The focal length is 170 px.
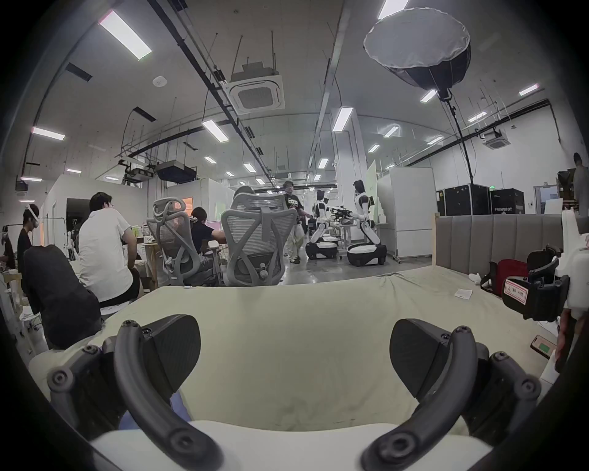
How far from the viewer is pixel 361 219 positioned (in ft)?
9.21

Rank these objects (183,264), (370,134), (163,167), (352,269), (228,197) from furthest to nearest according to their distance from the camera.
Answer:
(228,197), (370,134), (163,167), (352,269), (183,264)

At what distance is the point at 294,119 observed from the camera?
218.80 inches

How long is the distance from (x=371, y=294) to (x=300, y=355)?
48.9 centimetres

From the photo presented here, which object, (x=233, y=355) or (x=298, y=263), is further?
(x=298, y=263)

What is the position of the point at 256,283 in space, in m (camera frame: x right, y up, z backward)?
(-0.261, -0.327, -1.156)

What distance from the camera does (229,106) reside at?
3.34m

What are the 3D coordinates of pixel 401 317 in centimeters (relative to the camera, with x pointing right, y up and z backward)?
(38.3, -29.5, -51.0)

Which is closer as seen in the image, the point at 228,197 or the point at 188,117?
the point at 188,117

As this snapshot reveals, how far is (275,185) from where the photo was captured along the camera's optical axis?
784.8 centimetres

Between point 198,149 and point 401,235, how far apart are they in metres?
7.92

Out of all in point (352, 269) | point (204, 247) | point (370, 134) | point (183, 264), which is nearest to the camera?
point (183, 264)

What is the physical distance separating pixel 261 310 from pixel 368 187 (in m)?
3.86

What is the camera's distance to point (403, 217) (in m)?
2.77

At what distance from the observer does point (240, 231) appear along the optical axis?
1.05 metres

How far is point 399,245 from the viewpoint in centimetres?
283.9

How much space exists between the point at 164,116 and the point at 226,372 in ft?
21.21

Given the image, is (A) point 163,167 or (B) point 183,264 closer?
(B) point 183,264

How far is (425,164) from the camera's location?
6090 mm

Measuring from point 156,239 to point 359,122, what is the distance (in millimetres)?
7180

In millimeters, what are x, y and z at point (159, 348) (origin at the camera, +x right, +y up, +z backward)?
(-61, -50, -51)

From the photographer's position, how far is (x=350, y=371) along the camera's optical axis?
0.33 m

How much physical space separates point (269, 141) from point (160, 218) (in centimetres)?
663.6
